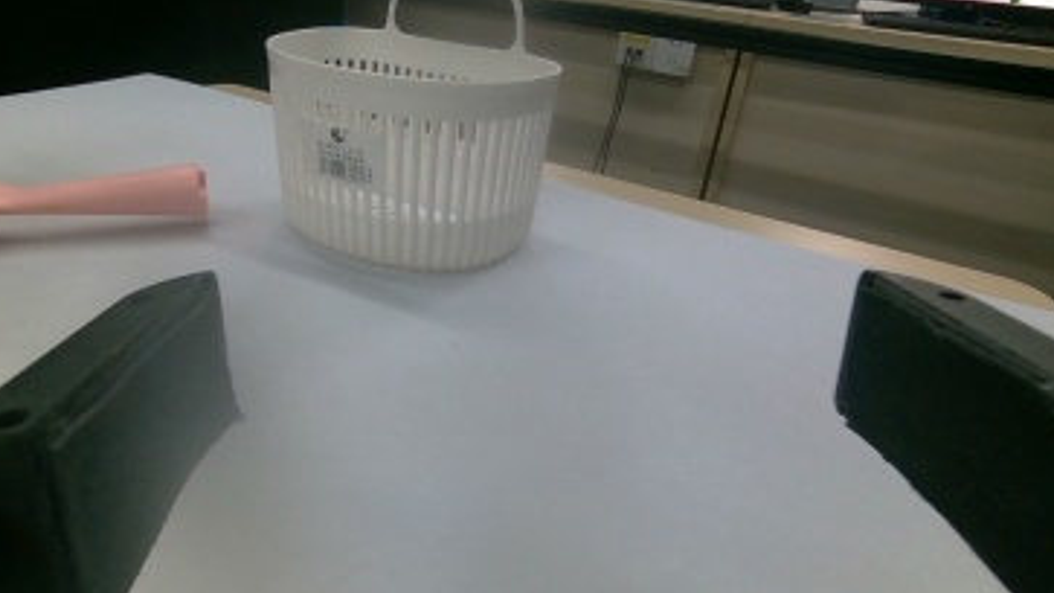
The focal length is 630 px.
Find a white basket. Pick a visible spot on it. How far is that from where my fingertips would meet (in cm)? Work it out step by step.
Where the fingertips would meet: at (525, 285), depth ≈ 11.2 cm
White basket: at (413, 117), depth ≈ 28.6 cm
Forward = object depth - fingertip depth = 28.6 - 11.2 = 17.4 cm
Right of the fingertips ≈ -3.7 cm
Down from the fingertips ≈ -6.6 cm
Total distance = √(forward² + right² + down²) = √(17.4² + (-3.7)² + (-6.6)²) = 19.0 cm
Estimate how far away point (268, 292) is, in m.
0.301
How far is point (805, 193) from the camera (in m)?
1.415
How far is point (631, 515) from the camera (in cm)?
19.9
